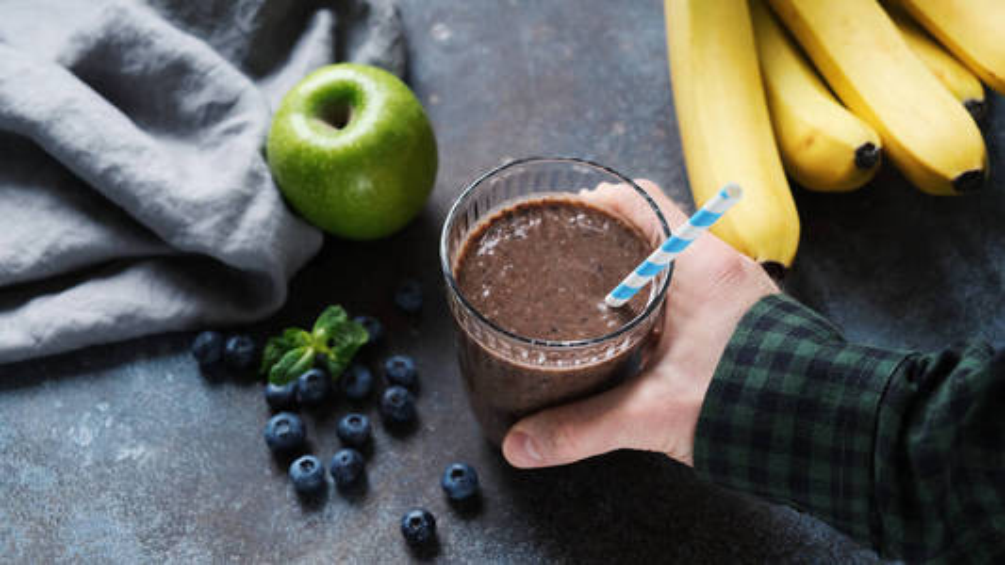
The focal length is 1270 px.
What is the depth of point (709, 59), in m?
0.58
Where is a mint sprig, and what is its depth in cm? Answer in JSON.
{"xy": [313, 347], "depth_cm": 54.7}
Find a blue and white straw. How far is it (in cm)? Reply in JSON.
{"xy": [675, 245], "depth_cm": 42.6}
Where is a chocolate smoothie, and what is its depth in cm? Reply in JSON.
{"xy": [545, 304], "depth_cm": 47.8}
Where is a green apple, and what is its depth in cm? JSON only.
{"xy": [353, 151], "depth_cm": 54.4}
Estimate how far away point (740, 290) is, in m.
0.49
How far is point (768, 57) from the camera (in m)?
0.60
